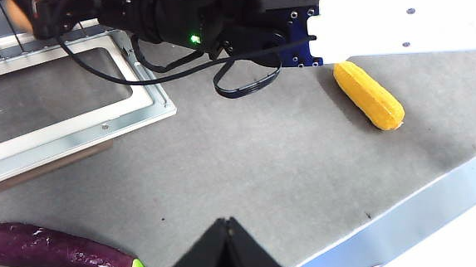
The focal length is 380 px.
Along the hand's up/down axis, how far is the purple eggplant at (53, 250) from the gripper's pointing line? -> Down: 0.148 m.
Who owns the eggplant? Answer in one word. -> Unknown
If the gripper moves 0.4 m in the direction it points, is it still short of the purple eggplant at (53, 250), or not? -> No.
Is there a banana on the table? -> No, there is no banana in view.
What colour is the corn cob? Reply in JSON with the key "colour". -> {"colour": "yellow"}
